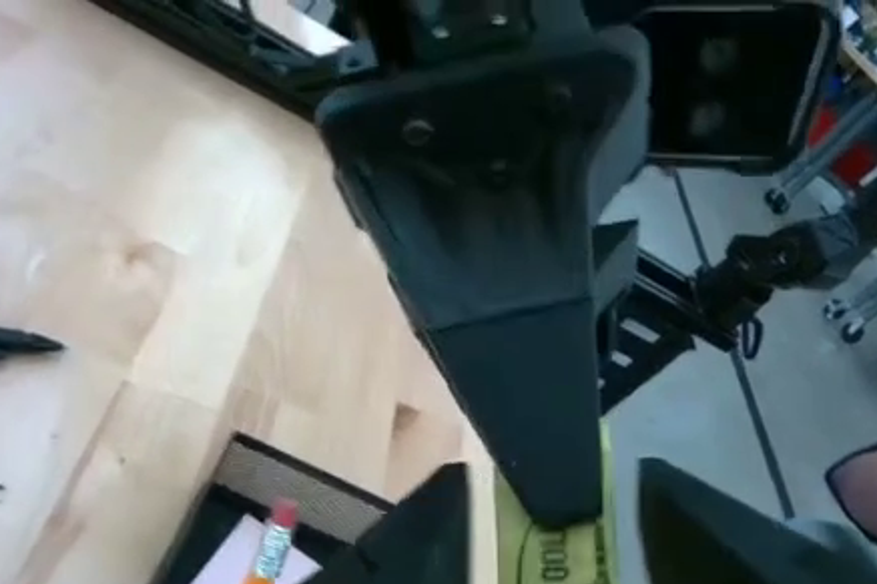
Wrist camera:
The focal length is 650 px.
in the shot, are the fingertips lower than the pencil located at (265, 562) no
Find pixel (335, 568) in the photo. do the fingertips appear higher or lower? higher
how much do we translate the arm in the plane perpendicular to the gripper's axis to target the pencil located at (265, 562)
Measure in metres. 0.067 left; 0.048 down
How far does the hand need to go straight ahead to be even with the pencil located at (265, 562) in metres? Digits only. 0.041
